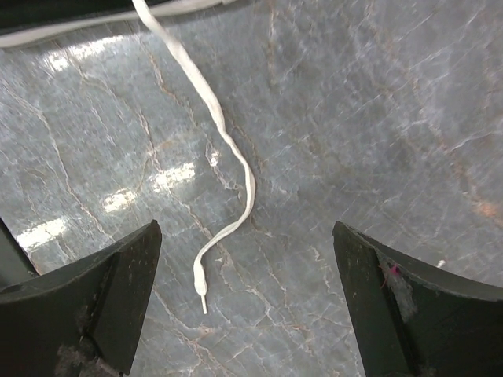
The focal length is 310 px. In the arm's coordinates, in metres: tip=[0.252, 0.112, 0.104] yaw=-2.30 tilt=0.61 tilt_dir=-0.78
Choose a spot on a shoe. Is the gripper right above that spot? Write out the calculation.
Shoe: pixel (28, 21)
Where the gripper would land: (243, 185)
Offset right in the image ~ -0.124 m
Offset up in the image ~ 0.109 m
Image right, in the arm's axes = (cos(yaw), sin(yaw)) = (cos(-2.30), sin(-2.30)) = (-0.666, -0.746)
Image up, in the arm's axes = (-sin(yaw), cos(yaw)) = (0.746, -0.666)
Move = offset right * image right + offset up * image up = -0.124 * (-0.666, -0.746) + 0.109 * (0.746, -0.666) = (0.164, 0.020) m
Goal = tip + move = (0.252, 0.112) + (0.164, 0.020) = (0.416, 0.132) m
Distance to move = sqrt(0.164**2 + 0.020**2) = 0.165 m
Lined up (within 0.02 m)? 0.165 >= 0.02, so no
